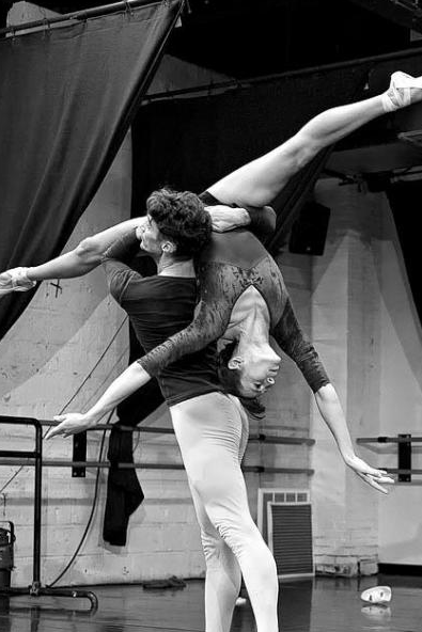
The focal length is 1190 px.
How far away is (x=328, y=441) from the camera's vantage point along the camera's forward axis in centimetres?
998

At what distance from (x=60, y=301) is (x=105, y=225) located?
684mm

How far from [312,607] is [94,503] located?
1.93 meters

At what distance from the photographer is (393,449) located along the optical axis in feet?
33.0

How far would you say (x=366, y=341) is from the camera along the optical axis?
10.1m

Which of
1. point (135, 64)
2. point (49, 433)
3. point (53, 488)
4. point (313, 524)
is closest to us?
point (49, 433)

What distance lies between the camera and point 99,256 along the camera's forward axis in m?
3.68

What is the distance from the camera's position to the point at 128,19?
5.66 metres

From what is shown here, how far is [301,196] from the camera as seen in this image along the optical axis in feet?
22.2

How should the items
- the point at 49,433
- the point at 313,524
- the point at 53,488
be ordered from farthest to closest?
the point at 313,524
the point at 53,488
the point at 49,433

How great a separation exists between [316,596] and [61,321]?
7.96 feet

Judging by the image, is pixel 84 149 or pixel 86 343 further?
pixel 86 343

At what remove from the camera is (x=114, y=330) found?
27.0ft

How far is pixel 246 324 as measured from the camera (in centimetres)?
339

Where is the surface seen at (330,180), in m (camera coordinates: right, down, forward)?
(1.01, -1.14, 10.06)

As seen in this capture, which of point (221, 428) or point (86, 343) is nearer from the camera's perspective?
point (221, 428)

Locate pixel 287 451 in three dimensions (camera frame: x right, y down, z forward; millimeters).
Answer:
(636, 1117, 9835)

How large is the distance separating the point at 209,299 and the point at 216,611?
0.91 m

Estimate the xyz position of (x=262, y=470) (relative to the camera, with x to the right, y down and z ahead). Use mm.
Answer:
(409, 1230, 9479)

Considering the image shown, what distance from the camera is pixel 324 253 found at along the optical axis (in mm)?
10093

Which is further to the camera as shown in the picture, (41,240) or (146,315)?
(41,240)

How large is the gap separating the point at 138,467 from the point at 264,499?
4.41 ft

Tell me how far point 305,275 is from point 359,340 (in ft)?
2.32
